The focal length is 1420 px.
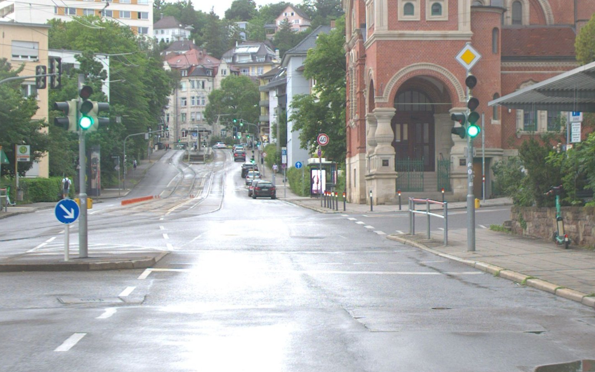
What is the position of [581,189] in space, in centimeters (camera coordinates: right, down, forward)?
(598, 8, 3014)

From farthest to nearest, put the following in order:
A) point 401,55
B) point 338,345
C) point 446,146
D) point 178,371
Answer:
point 446,146 → point 401,55 → point 338,345 → point 178,371

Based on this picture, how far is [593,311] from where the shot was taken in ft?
54.1

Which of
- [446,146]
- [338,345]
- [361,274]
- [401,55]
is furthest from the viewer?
[446,146]

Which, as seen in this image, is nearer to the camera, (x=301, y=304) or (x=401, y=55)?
(x=301, y=304)

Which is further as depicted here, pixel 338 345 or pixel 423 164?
pixel 423 164

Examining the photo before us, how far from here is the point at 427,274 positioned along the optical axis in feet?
74.9

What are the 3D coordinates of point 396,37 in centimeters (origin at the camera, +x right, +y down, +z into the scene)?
(461, -691, 6693)

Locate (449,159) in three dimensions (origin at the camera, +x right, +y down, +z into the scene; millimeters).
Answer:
(7586, -1315, 71130)

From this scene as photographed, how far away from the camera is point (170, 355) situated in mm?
11980

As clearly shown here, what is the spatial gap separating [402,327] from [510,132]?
55.8 meters

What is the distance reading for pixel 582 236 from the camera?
2791cm

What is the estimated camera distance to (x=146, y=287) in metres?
19.4

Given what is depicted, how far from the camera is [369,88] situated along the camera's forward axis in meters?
77.8

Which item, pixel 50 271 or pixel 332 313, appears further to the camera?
pixel 50 271

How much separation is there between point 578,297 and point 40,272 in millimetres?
8975

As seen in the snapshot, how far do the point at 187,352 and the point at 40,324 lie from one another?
2762 mm

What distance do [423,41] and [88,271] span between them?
45731mm

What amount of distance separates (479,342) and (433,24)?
180ft

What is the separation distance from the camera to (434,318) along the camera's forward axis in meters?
15.5

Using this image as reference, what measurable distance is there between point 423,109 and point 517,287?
51916 mm

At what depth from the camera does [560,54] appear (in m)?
71.7

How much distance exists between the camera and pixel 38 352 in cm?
1231
